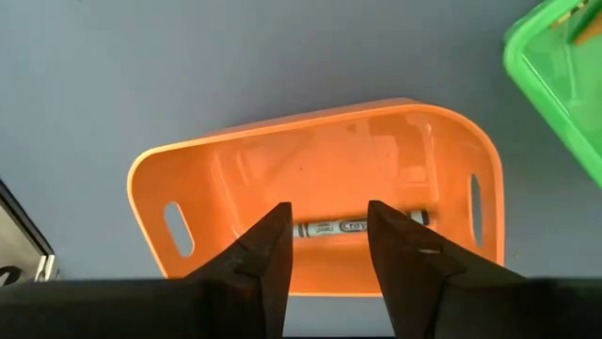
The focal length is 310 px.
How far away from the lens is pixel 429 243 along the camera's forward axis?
0.073 meters

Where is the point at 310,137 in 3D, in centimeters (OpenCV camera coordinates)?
(0.5, -1.7, 17.0)

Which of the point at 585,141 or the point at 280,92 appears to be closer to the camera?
the point at 585,141

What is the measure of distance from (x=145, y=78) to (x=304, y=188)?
4.51 inches

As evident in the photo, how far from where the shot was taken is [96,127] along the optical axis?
20.6 cm

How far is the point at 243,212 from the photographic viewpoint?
0.664 feet

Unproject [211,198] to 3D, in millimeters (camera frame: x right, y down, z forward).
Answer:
(-57, 19, 193)

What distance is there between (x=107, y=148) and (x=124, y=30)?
0.270ft

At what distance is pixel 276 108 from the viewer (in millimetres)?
169

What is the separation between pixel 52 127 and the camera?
8.49 inches

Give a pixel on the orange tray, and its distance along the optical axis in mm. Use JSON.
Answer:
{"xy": [320, 188], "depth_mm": 181}

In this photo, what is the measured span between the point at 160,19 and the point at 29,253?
0.897 feet

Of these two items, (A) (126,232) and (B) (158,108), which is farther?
(A) (126,232)

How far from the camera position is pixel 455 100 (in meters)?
0.145

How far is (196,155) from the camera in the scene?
0.583 ft

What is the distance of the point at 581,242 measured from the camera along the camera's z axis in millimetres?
157

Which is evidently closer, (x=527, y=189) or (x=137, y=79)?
(x=527, y=189)

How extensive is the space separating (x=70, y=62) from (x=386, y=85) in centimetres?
19.1
